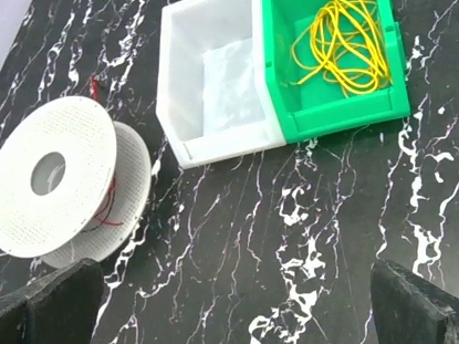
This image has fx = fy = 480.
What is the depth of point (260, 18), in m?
0.475
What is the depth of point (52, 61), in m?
0.726
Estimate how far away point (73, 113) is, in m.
0.562
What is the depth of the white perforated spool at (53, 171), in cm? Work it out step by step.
True size ≈ 19.7 cm
Edges: (5, 251), (95, 102)
Size in the image = √((95 - 5)² + (251 - 102)²) = 174 px
Distance from the camera = focal length · true size / size in the image = 480 · 19.7 / 174 = 54.3 cm
